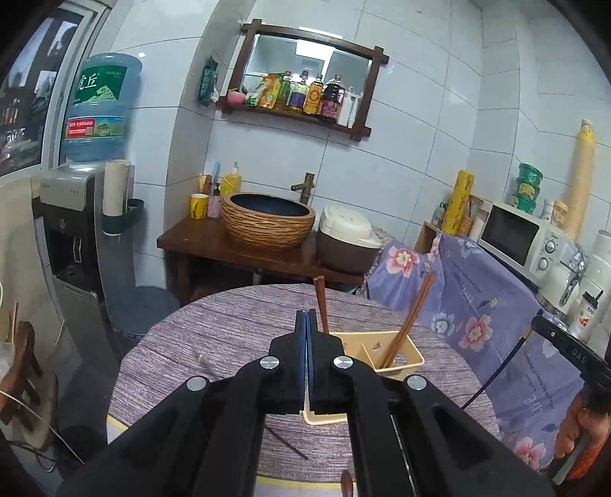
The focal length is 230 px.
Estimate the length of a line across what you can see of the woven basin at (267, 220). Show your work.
Real span ≈ 35.2 cm
Edges: (221, 214), (310, 230)
Span in pixels = √((310 - 221)² + (230 - 214)²) = 90 px
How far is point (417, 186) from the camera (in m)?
1.209
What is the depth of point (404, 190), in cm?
121.8
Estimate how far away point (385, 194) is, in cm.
122.2
